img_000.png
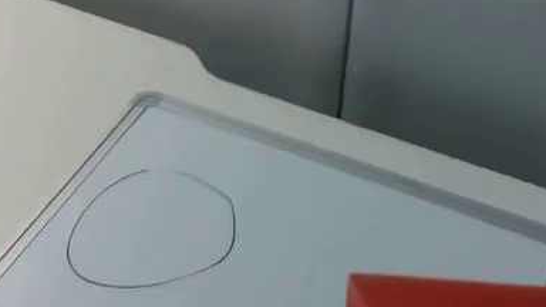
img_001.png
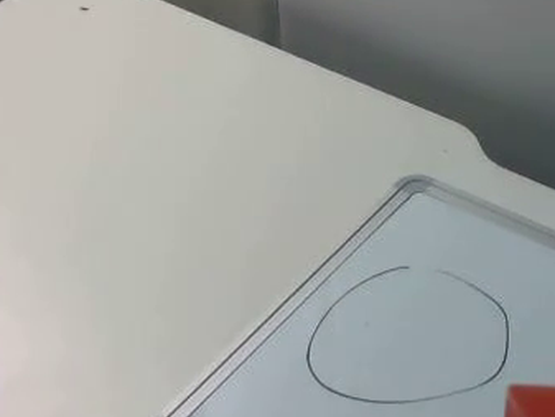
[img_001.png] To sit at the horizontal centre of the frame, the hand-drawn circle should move left.
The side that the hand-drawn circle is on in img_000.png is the left.
